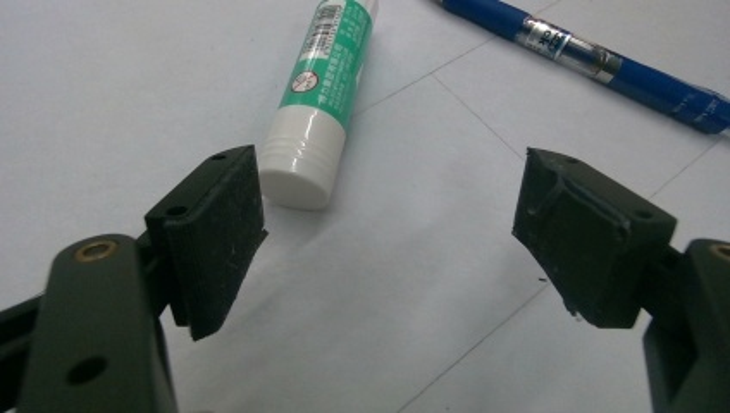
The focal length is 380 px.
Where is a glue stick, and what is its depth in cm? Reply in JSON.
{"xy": [300, 152], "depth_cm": 11.5}
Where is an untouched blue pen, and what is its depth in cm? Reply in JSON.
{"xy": [696, 105], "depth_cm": 14.0}
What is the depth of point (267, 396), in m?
0.106
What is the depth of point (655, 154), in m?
0.141
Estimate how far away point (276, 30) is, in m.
0.173
